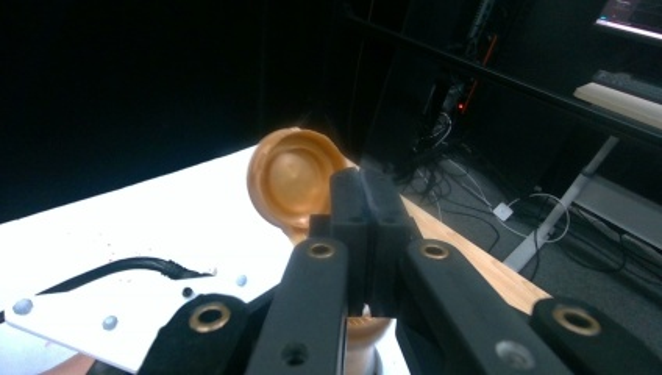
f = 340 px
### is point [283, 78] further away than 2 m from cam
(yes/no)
no

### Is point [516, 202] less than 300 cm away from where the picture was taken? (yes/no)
yes

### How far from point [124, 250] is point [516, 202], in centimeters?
about 171.1 cm

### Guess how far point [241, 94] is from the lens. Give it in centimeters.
about 120.2 cm

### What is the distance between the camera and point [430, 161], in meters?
about 1.924 m

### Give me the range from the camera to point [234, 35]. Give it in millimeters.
about 1071 mm

